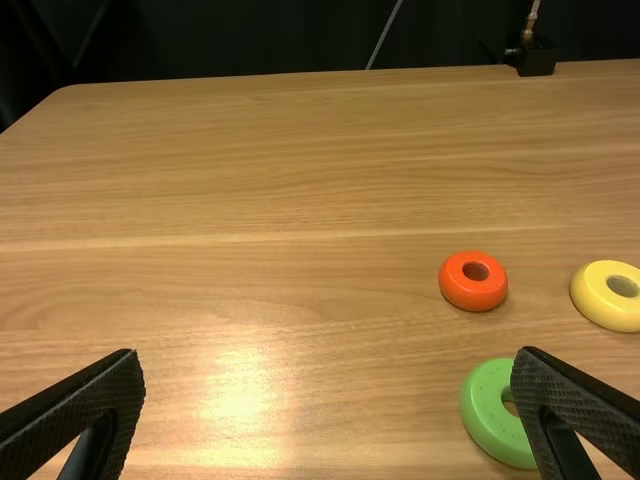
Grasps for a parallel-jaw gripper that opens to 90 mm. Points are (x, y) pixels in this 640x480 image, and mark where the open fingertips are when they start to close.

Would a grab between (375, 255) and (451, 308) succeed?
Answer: No

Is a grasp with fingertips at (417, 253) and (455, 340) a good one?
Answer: No

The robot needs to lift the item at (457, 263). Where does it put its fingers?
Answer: [[423, 272], [521, 304]]

